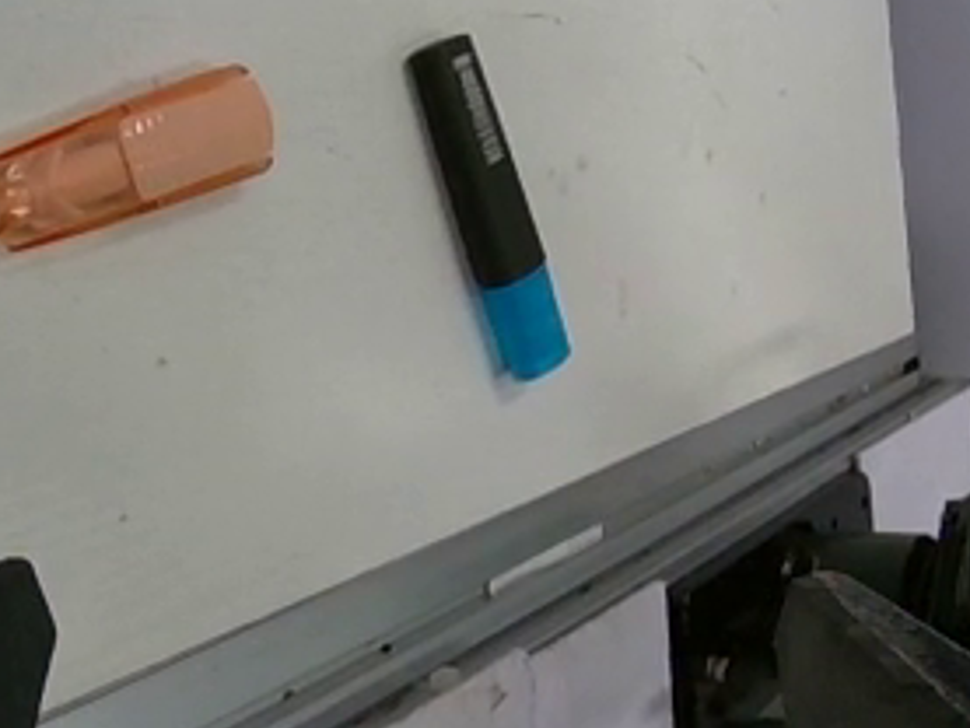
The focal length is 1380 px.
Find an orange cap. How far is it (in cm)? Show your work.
Pixel: (183, 138)
Edge pixels: (102, 109), (136, 212)
Size in the image = √((136 − 102)² + (212 − 109)²) = 108 px
Physical size ≈ 2.3 cm
Depth = focal length × physical size ÷ size in the image = 1380 × 2.3 ÷ 108 = 29.4 cm
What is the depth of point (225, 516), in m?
0.342
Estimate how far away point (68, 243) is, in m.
0.304
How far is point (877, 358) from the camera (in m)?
0.721
